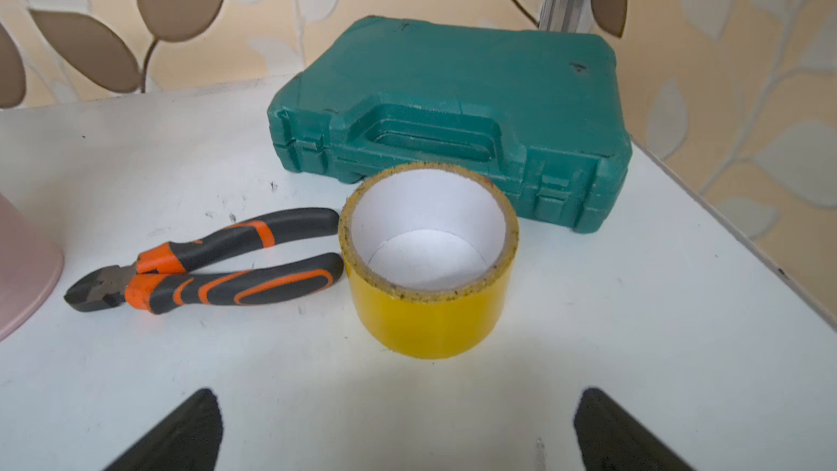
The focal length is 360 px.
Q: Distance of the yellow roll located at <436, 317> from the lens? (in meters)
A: 0.156m
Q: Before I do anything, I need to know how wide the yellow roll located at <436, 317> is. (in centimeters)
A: 8.0cm
